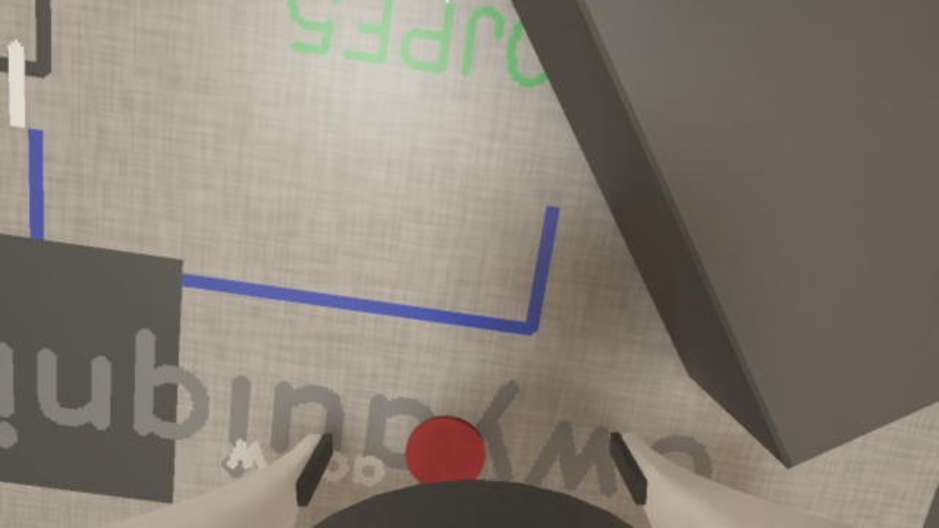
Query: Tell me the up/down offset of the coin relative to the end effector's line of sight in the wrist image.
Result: 4 mm down
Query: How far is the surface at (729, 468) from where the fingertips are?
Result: 71 mm
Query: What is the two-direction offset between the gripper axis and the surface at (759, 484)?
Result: 79 mm to the right; 15 mm down
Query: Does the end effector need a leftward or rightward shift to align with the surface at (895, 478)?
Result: right
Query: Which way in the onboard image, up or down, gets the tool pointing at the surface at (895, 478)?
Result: down
